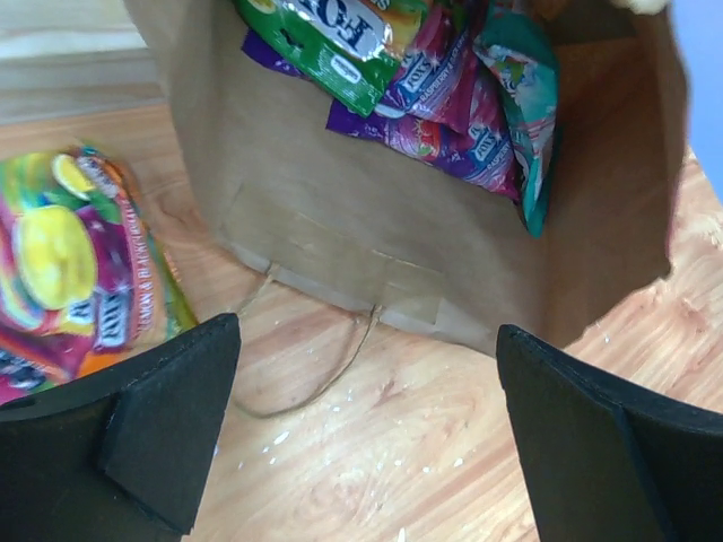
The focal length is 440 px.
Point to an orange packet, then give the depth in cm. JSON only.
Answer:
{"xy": [68, 283], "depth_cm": 20.8}

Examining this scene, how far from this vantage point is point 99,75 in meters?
0.240

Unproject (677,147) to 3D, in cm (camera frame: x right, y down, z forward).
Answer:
(14.8, -6.1, 20.9)

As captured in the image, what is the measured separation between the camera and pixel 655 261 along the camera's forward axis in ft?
0.697

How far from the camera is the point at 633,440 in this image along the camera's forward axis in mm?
73

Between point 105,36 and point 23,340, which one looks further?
point 105,36

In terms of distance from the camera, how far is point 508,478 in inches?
12.44

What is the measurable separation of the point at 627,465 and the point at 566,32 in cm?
40.2

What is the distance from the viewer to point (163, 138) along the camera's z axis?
0.279m

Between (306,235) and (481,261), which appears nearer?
(306,235)

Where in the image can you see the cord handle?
[329, 378]

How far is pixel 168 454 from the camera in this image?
9.9 cm

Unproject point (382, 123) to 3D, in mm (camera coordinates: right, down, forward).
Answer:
(10, -113, 330)

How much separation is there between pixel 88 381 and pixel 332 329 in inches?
8.13

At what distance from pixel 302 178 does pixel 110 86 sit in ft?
0.408

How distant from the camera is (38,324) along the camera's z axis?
200mm

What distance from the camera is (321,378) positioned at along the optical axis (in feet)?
0.920

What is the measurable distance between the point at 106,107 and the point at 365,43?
0.175 metres

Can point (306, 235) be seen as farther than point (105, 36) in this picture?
Yes
